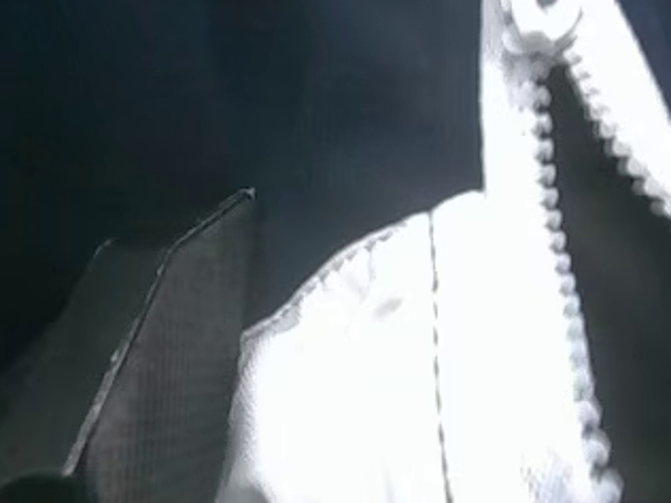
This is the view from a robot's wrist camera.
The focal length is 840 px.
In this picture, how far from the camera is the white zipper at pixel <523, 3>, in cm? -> Approximately 9.4 centimeters
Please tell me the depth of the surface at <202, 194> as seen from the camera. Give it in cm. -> Approximately 10.5 centimeters
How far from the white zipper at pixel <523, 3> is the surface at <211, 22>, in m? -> Approximately 0.038 meters
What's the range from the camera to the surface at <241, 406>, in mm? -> Approximately 94 millimeters
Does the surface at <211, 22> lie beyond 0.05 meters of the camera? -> Yep
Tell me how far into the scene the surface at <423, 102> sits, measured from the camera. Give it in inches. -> Approximately 4.1 inches
